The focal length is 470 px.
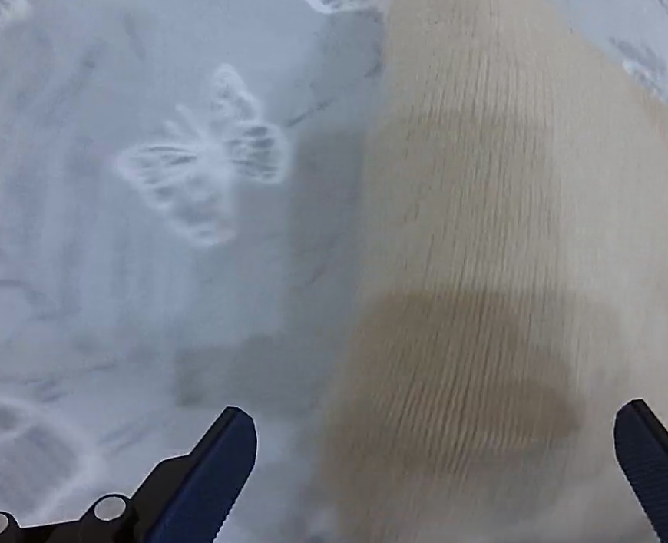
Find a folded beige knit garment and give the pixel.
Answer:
(510, 250)

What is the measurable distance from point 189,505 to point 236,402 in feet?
0.307

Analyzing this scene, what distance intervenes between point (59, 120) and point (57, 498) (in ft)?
0.495

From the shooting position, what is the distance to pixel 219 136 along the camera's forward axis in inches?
7.58

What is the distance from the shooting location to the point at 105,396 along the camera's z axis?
0.528 feet

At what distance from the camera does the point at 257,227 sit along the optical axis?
189 millimetres

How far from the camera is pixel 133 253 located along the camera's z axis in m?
0.175

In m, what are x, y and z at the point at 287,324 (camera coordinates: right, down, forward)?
(-0.018, 0.020, 0.184)

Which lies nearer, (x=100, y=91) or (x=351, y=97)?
(x=100, y=91)

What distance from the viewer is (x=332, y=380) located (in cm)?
18.6

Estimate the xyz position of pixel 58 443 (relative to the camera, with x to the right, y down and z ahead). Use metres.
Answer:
(-0.109, 0.063, 0.151)

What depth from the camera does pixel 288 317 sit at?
184mm

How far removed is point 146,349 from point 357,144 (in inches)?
4.87

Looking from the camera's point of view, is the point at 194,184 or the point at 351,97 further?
the point at 351,97

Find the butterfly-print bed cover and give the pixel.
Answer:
(48, 97)

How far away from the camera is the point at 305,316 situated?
0.186 metres

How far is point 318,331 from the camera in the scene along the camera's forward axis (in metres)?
0.187

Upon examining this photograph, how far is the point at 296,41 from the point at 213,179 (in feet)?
0.270
